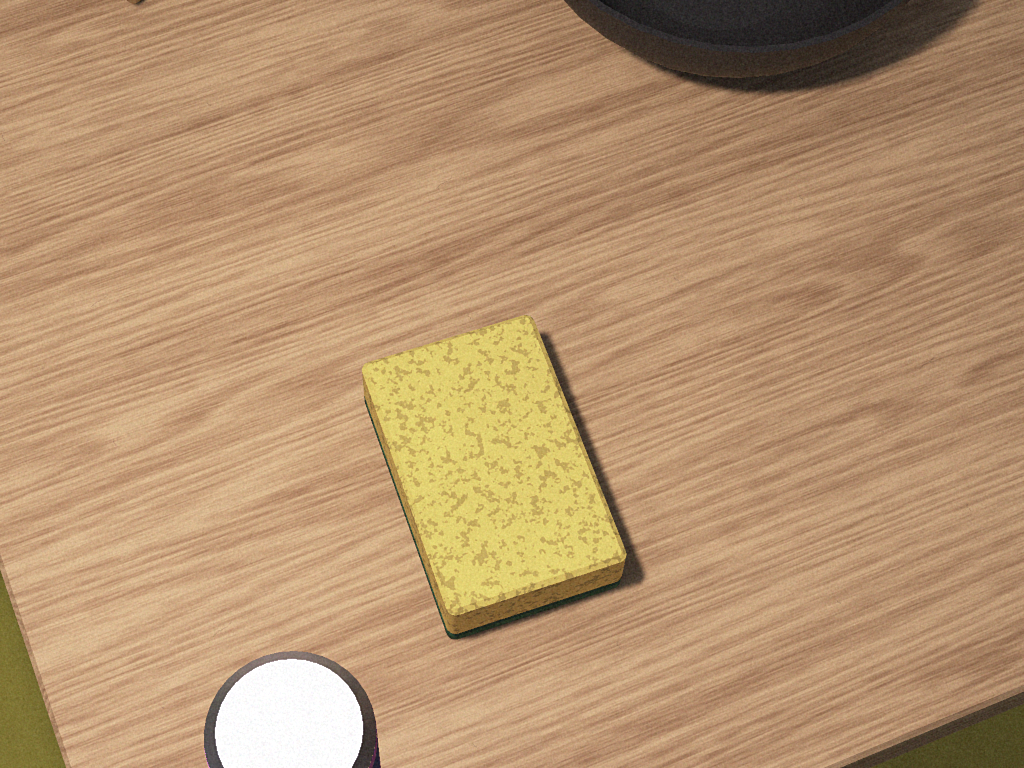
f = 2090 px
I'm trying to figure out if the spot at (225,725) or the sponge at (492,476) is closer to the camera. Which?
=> spot at (225,725)
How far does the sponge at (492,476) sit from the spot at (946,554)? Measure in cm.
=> 18.1
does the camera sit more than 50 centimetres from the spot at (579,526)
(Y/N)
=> Y
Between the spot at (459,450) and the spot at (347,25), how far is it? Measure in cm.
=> 22.2
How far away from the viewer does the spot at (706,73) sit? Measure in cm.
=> 85.4
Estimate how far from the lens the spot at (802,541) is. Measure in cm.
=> 81.5
